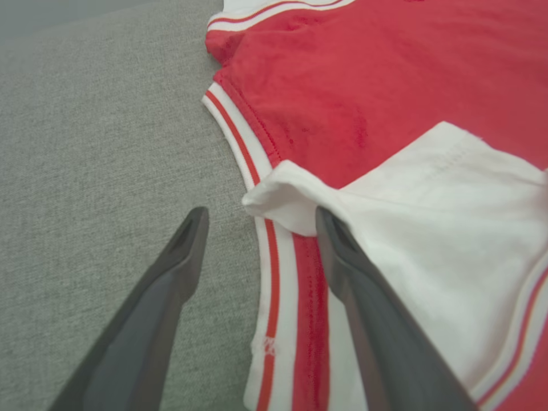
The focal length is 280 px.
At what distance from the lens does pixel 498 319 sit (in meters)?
0.105

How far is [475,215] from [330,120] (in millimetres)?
78

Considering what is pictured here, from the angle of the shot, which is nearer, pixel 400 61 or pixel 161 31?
pixel 400 61

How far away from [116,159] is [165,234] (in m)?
0.058

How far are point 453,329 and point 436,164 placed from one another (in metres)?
0.072

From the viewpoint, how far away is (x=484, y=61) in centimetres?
17.7

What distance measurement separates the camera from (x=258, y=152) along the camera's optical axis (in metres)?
0.142

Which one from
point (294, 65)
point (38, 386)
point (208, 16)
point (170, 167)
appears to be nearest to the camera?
point (38, 386)

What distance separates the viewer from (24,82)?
7.42 inches

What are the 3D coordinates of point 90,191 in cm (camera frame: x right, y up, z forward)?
(-9.7, 0.7, 13.8)

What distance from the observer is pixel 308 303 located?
11.3 cm

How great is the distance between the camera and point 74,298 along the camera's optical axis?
0.115 metres

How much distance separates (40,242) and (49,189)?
31 mm

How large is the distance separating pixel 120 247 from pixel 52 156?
3.15 inches

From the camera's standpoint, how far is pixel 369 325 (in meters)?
0.068

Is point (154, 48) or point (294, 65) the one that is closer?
point (294, 65)

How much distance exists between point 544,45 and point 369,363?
246 millimetres

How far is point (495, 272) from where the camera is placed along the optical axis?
111mm

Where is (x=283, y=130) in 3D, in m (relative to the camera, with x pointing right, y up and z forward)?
(0.005, 0.039, 0.144)

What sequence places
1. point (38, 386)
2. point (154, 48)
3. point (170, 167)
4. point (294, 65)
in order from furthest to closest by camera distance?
1. point (154, 48)
2. point (294, 65)
3. point (170, 167)
4. point (38, 386)

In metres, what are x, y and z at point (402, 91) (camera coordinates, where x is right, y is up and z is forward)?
(0.073, 0.065, 0.161)

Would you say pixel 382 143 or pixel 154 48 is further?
pixel 154 48

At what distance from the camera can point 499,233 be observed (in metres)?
0.115
